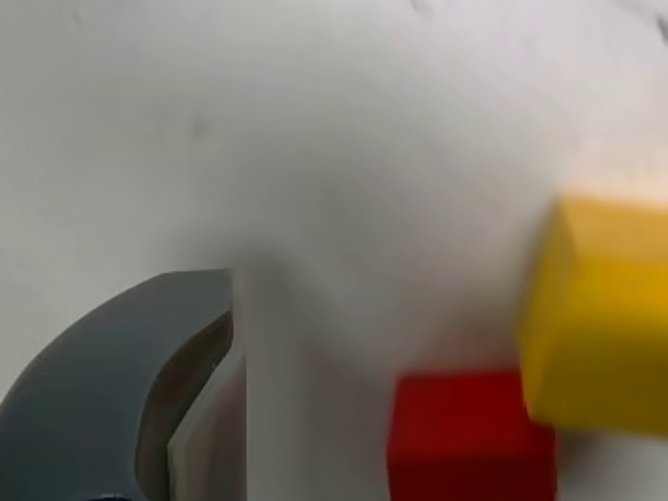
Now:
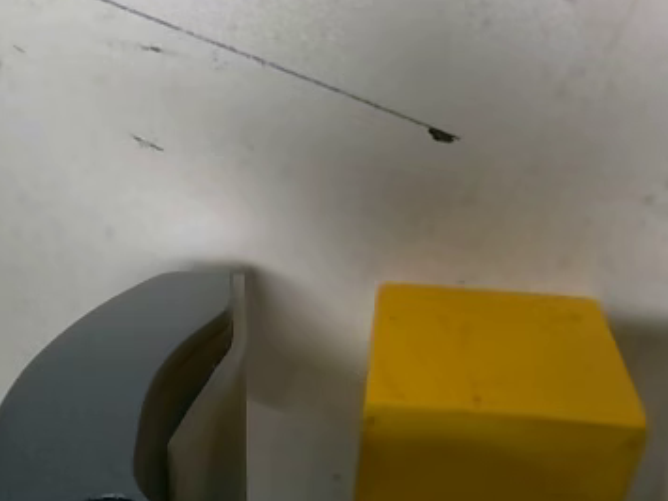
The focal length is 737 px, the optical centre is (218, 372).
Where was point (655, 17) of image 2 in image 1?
out of view
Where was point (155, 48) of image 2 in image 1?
out of view
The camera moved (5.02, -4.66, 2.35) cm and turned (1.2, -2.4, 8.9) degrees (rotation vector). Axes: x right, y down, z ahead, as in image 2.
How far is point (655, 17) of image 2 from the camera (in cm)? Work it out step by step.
Same point in image 1: out of view, so can't triangulate
Estimated depth: about 10.6 cm
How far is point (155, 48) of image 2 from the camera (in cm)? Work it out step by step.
Same point in image 1: out of view, so can't triangulate
Estimated depth: about 12.3 cm
